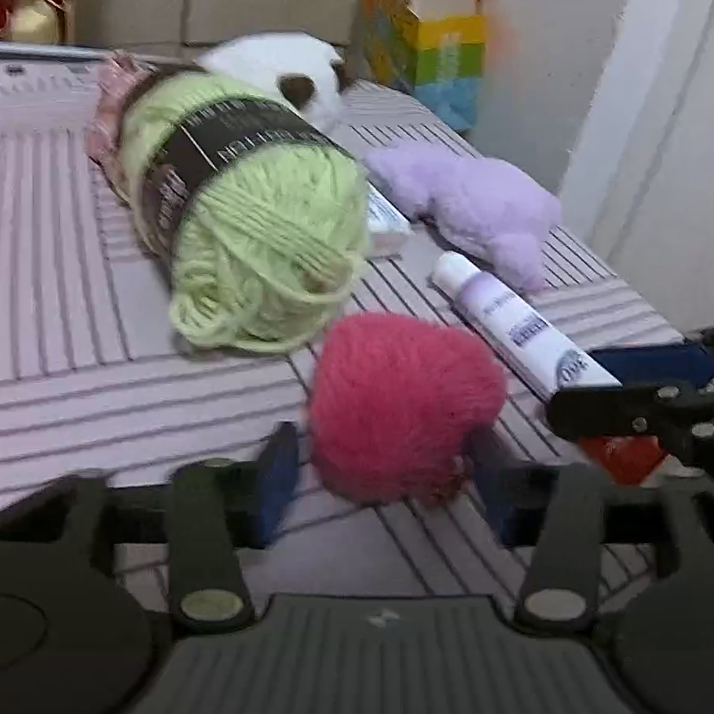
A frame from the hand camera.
Query: which one is more distant the fluffy pink pom-pom or the white plush at pixel (261,60)
Result: the white plush
Query: Tell me the distance from the viewpoint to the green yarn ball. Answer in m.
Result: about 0.172m
Query: Planning a pinch grasp on the fluffy pink pom-pom: how wide is it in m?
Result: about 0.044m
